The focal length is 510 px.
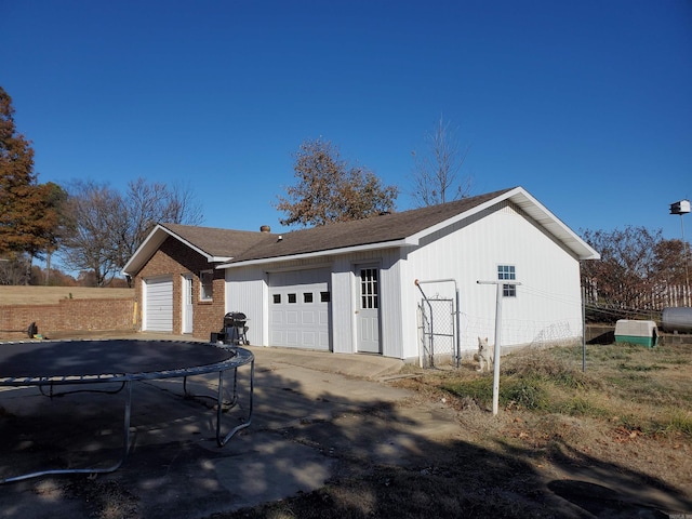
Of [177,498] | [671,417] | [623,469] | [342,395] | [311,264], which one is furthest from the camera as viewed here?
[311,264]

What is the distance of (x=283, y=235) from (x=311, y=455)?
575 inches

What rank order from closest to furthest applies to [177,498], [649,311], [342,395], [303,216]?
[177,498]
[342,395]
[649,311]
[303,216]

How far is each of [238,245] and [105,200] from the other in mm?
20468

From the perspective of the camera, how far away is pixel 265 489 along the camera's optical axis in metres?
4.41

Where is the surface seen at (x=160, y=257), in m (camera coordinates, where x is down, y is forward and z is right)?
(-0.07, 20.70, -7.55)

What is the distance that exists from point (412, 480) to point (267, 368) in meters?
7.23

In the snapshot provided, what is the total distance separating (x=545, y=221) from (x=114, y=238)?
96.3 ft

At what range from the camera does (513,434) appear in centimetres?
609

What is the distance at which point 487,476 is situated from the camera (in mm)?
4730

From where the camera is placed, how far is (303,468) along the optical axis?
496 cm

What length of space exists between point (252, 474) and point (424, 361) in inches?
283

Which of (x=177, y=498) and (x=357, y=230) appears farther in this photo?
(x=357, y=230)

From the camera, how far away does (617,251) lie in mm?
20031

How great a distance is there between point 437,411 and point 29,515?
5.17 meters

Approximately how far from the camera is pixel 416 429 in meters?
6.43

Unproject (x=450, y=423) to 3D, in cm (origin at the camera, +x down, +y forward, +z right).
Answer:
(216, 671, 138)

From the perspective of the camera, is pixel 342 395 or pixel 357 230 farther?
pixel 357 230

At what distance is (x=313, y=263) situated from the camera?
13.6 m

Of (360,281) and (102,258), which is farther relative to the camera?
(102,258)

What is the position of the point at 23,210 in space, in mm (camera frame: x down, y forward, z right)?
(-2954, 30547, -19377)

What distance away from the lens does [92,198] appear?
34.8 m

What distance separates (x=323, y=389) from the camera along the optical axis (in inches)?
358
